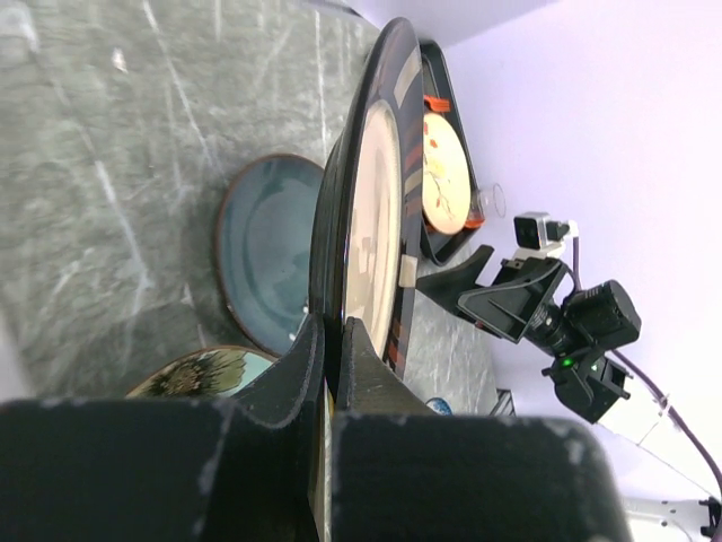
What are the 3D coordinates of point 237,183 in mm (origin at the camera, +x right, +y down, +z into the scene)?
(-109, -81, 395)

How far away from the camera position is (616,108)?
708mm

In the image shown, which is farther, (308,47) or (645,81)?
(645,81)

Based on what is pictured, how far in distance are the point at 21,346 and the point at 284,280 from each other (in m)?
0.229

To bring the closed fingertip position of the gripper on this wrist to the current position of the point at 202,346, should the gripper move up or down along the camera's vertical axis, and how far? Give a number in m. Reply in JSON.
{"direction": "down", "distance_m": 0.046}

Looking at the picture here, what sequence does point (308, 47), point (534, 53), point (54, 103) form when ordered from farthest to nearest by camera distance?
point (534, 53) > point (308, 47) > point (54, 103)

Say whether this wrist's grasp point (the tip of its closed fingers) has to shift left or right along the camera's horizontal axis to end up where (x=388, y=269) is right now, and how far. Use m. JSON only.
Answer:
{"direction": "right", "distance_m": 0.024}

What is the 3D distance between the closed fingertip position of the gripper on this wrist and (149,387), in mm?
197

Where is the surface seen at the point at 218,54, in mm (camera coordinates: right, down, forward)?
(-137, -213, 426)

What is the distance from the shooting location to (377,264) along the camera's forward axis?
0.243 m

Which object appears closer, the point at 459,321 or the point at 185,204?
the point at 185,204

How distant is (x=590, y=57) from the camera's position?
2.319 ft

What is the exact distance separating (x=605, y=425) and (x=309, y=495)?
1.892ft

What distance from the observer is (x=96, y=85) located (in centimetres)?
33.4

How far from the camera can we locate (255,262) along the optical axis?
0.429 metres

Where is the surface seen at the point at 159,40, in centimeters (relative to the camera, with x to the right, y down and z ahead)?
(-17.3, -20.2, 37.8)

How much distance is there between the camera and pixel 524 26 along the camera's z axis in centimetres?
74.5

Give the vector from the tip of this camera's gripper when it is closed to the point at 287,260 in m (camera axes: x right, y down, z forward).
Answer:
(-0.070, -0.032, 0.315)

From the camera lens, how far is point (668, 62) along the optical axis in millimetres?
656

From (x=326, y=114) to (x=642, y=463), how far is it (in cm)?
87.4

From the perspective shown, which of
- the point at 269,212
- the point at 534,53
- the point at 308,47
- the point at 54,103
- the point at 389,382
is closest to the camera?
the point at 389,382

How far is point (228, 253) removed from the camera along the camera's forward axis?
392 mm

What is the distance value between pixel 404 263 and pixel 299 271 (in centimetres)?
20.5

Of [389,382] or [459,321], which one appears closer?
[389,382]

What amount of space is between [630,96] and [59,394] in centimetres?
83.2

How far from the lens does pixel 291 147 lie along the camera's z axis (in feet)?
1.626

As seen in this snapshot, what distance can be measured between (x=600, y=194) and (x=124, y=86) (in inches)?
28.70
